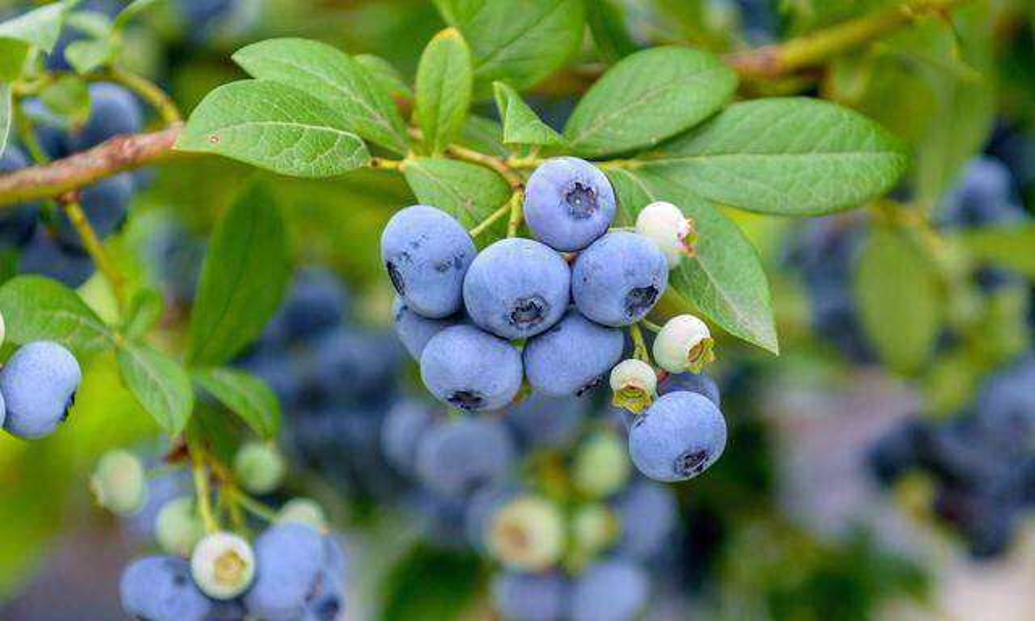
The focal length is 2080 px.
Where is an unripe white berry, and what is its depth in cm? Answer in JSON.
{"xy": [668, 230], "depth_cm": 28.8}
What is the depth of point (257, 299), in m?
0.358
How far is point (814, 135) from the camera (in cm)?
32.3
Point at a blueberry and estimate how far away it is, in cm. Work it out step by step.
Pixel: (427, 259)
Opposite edges: (413, 207), (443, 316)
Apparent size = √((443 - 413)² + (316 - 207)²) = 113 px
Actual size ≈ 1.5 cm
Depth = focal length × actual size / apparent size = 2080 × 1.5 / 113 = 27.6 cm
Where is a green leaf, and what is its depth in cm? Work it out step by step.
Pixel: (785, 157)
Opposite edges: (642, 157), (904, 157)
Apparent size = 904 - 642 = 262 px
Actual size ≈ 4.0 cm
Depth = focal length × actual size / apparent size = 2080 × 4.0 / 262 = 31.8 cm
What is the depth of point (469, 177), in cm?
29.6
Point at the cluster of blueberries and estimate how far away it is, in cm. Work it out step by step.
Pixel: (557, 312)
Opposite edges: (385, 228), (725, 422)
Apparent size = √((725 - 385)² + (422 - 228)²) = 391 px
Actual size ≈ 5.3 cm
Depth = focal length × actual size / apparent size = 2080 × 5.3 / 391 = 28.2 cm
